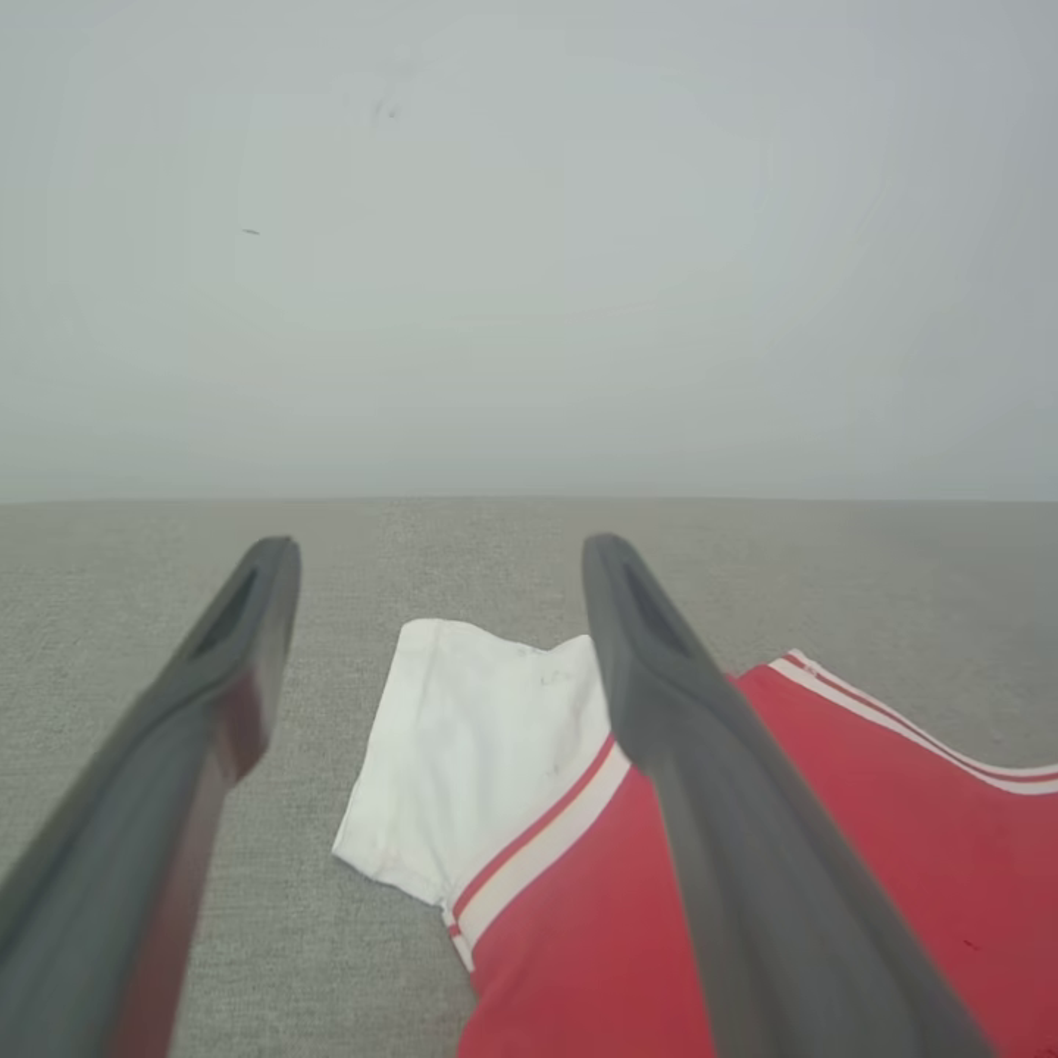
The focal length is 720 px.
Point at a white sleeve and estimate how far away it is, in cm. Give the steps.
Pixel: (487, 739)
Endpoints: (374, 727), (567, 788)
Apparent span = sqrt((567 - 374)**2 + (788 - 727)**2) = 202 px
Real span ~ 8.1 cm
Distance = focal length * real span / apparent span = 720 * 8.1 / 202 = 28.9 cm
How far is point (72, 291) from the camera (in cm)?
58.8
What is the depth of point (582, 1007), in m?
0.20
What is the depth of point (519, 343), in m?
0.64
